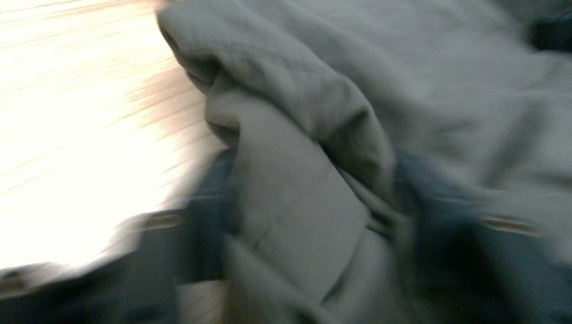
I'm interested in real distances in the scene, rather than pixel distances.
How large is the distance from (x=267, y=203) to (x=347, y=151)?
33 millimetres

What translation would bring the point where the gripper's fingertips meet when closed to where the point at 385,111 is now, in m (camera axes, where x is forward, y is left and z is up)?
(0.005, -0.031, 0.028)

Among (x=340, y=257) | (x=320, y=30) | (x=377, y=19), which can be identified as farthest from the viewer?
(x=377, y=19)

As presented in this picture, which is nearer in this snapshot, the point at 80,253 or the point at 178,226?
the point at 178,226

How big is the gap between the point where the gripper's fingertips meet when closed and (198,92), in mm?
66

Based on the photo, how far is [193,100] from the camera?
13.1 cm

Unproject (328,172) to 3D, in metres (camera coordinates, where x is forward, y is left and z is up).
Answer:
(0.098, -0.014, -0.003)

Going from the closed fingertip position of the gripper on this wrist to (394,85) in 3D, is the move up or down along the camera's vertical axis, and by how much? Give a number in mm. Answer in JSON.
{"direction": "up", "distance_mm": 40}

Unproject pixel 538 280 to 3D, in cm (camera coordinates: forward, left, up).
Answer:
(5.0, -4.4, -2.0)

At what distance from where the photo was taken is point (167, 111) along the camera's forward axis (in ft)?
0.414

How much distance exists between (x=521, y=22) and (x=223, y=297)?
0.222 metres

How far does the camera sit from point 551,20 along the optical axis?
157mm

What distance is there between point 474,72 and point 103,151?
0.605 ft

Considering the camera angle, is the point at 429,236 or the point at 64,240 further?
the point at 64,240

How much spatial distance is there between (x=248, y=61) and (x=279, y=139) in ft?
0.095

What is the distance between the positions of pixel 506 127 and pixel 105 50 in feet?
0.625

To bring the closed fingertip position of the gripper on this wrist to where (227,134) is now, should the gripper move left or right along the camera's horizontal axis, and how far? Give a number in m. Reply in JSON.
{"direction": "left", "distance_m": 0.030}

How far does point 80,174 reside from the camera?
108 millimetres

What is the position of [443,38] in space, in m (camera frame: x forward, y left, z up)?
(0.169, -0.091, 0.072)

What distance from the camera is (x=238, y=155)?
0.094 meters

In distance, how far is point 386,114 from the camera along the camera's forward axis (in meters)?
0.119

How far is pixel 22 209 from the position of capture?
100 millimetres

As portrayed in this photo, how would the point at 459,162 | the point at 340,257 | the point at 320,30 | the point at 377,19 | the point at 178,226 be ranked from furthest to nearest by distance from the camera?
the point at 377,19 > the point at 320,30 > the point at 459,162 > the point at 340,257 > the point at 178,226

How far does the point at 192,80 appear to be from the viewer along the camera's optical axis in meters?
0.136

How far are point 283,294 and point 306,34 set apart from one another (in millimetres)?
113

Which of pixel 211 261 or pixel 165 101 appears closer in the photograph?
pixel 211 261

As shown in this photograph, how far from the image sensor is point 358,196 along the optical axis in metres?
0.097
